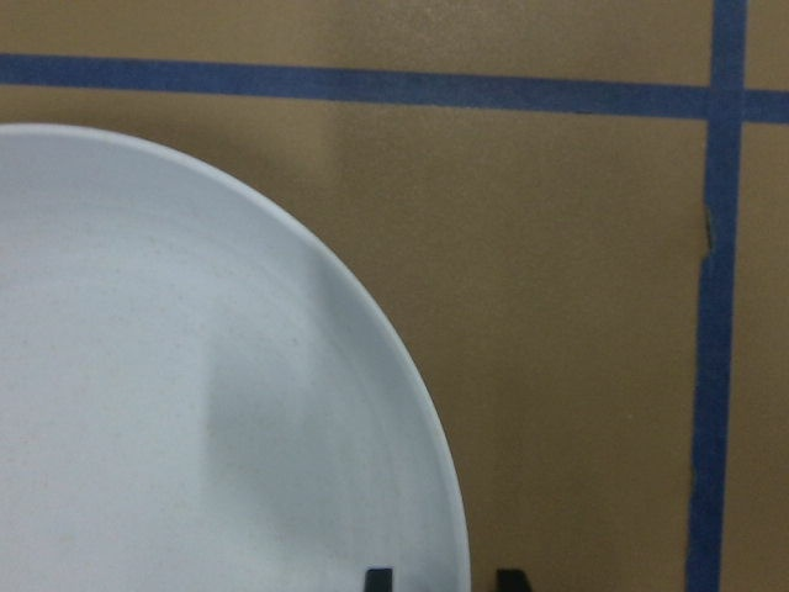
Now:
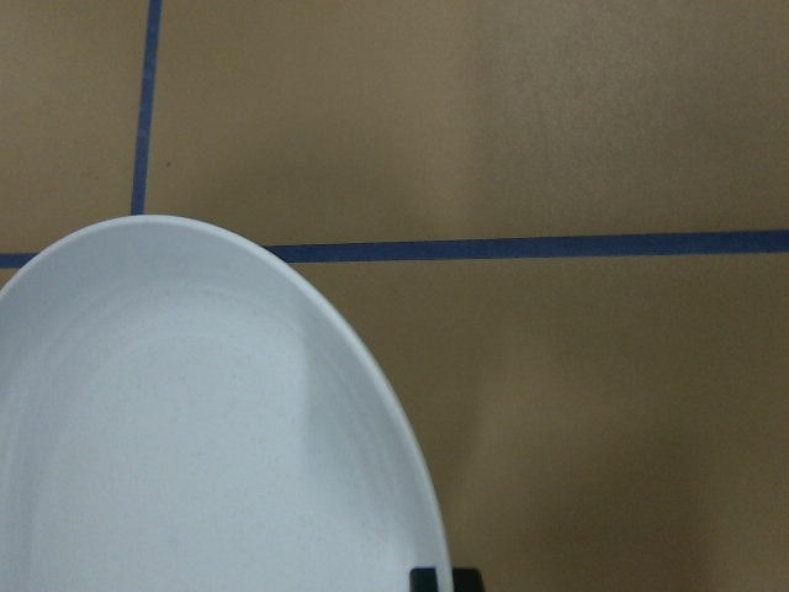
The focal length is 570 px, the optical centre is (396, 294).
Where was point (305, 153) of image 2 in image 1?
out of view
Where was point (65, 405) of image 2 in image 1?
out of view
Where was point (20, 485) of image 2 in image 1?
out of view
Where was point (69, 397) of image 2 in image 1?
out of view
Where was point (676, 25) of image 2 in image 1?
out of view
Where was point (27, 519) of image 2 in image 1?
out of view
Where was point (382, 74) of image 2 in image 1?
out of view
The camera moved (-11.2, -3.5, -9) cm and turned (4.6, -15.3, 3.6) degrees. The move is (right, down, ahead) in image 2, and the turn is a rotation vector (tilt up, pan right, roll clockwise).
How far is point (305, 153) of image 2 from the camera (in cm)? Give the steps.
Same point in image 1: out of view, so can't triangulate
Depth ~ 33.8 cm
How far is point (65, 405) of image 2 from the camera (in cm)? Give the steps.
Same point in image 1: out of view, so can't triangulate
Depth ~ 20.5 cm
